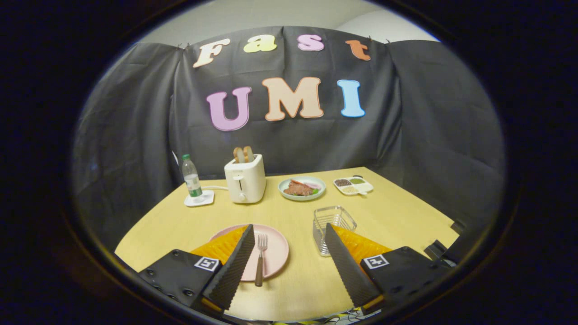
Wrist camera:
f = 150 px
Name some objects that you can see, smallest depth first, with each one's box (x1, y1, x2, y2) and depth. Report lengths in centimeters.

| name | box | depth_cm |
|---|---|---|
| pink plate | [210, 224, 289, 281] | 30.0 |
| metal wire basket | [313, 205, 357, 257] | 34.1 |
| fork | [255, 233, 267, 287] | 36.0 |
| clear plastic bottle | [182, 154, 202, 197] | 51.0 |
| white toaster | [224, 154, 266, 204] | 52.1 |
| white divided sauce dish | [333, 176, 373, 195] | 59.1 |
| white coaster | [184, 190, 214, 207] | 59.2 |
| cooked meat | [284, 180, 313, 196] | 60.6 |
| light blue plate | [278, 176, 326, 201] | 68.9 |
| colorful letter cutout | [262, 77, 324, 121] | 77.2 |
| colorful letter cutout | [206, 87, 252, 131] | 79.4 |
| colorful letter cutout | [337, 79, 365, 117] | 80.9 |

